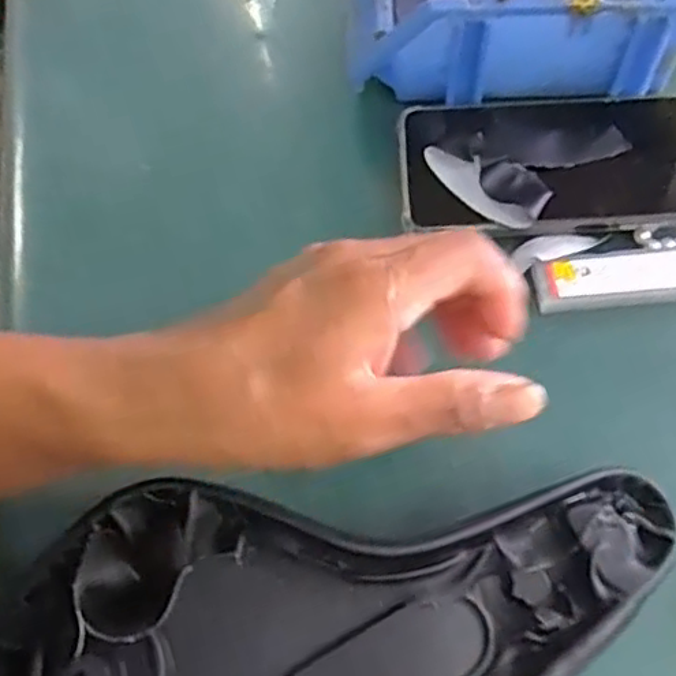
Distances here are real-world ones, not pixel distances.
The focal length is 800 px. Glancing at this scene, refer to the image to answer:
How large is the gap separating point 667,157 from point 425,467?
19.5 centimetres

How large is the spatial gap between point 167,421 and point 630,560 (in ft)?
0.56

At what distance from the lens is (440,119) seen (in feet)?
1.36

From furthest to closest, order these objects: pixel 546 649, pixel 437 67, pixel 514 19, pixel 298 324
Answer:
pixel 437 67
pixel 514 19
pixel 546 649
pixel 298 324

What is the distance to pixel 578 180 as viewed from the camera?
0.39 m

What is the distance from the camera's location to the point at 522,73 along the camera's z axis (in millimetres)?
398

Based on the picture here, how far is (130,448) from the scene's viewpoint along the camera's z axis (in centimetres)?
24.5

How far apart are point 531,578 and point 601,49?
26.0cm

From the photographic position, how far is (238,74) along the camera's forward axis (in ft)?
1.57

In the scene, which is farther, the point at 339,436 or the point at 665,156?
the point at 665,156

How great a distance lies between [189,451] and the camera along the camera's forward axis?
24.3 centimetres

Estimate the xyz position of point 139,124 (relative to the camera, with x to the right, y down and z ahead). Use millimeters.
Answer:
(-120, -130, 488)

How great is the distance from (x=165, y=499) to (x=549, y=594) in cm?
13.8

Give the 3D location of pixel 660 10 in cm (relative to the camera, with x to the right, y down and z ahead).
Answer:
(15.1, -15.4, 35.6)

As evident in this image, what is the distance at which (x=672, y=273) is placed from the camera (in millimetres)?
367

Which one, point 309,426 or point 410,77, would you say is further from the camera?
point 410,77

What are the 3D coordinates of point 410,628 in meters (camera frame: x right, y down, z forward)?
(0.025, 0.098, 0.275)

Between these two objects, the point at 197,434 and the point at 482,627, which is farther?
the point at 482,627

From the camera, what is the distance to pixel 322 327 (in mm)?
235

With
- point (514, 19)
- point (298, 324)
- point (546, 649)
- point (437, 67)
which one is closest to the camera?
point (298, 324)

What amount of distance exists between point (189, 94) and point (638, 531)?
0.35m

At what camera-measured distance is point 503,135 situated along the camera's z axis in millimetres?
392
